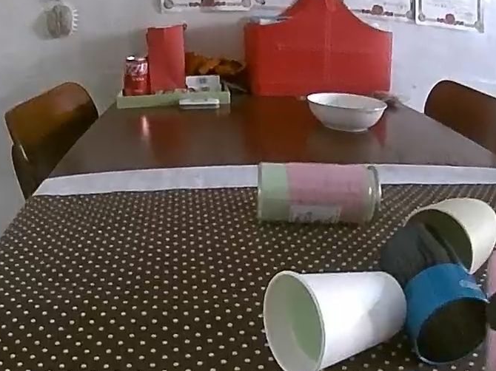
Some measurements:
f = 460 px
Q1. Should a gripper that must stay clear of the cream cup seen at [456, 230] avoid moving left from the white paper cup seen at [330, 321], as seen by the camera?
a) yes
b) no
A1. b) no

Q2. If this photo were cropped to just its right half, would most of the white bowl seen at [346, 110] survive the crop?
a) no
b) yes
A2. b) yes

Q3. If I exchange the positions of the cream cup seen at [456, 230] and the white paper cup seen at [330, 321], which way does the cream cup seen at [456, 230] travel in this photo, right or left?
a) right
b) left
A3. b) left

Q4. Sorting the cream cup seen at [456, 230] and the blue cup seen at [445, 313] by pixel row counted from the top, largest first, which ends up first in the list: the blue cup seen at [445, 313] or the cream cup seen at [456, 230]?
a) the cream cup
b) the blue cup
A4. b) the blue cup

